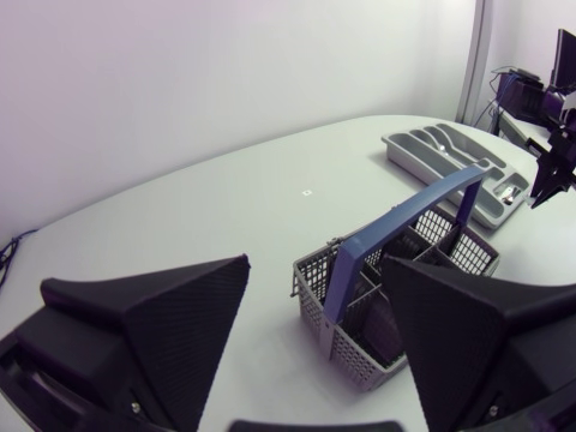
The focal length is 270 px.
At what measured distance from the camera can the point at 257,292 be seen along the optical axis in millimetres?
396

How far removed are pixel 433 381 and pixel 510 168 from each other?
0.748 meters

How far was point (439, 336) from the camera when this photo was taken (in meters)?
0.062

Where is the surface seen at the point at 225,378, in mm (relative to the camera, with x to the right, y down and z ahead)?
(-84, 208, 297)

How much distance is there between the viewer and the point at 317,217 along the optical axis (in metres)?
0.511

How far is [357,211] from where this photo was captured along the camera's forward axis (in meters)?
0.517

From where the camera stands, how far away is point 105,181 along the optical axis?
1.915 feet

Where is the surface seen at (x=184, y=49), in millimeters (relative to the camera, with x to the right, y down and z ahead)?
(-248, -370, 505)

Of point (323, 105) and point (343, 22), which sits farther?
point (323, 105)

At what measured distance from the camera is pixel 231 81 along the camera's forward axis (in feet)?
2.008

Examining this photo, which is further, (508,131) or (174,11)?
(508,131)

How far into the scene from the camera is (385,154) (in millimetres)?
680

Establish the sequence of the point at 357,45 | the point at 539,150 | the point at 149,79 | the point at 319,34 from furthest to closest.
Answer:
the point at 357,45
the point at 319,34
the point at 149,79
the point at 539,150

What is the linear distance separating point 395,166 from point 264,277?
1.418 ft

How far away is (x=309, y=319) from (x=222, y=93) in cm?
56.2

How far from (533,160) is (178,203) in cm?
110.9

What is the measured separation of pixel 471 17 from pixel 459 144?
0.855 meters

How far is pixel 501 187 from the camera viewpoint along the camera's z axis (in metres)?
0.513

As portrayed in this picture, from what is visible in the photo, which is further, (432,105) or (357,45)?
(432,105)

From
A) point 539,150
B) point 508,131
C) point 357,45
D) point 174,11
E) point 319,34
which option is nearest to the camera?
point 539,150

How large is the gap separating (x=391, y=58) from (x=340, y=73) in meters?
0.243

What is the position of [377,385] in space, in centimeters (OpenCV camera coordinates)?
(9.7, 19.9, 25.8)

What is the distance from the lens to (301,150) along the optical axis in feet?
2.311
